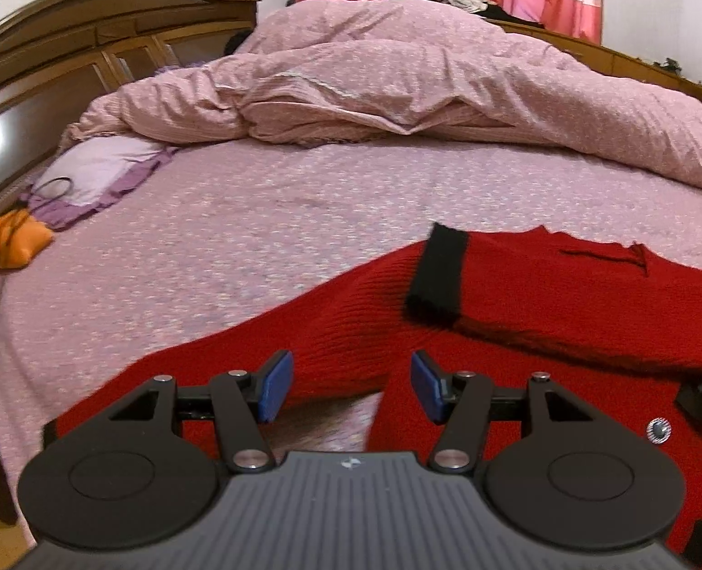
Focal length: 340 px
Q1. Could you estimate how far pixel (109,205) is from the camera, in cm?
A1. Roughly 46.6 cm

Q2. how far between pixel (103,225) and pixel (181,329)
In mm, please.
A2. Roughly 307 mm

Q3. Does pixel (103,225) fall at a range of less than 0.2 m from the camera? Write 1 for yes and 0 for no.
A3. 0

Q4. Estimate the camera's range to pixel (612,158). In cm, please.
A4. Roughly 49.5 cm

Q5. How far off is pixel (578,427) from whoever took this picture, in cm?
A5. Roughly 6.2 cm

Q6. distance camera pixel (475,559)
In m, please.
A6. Roughly 0.035 m

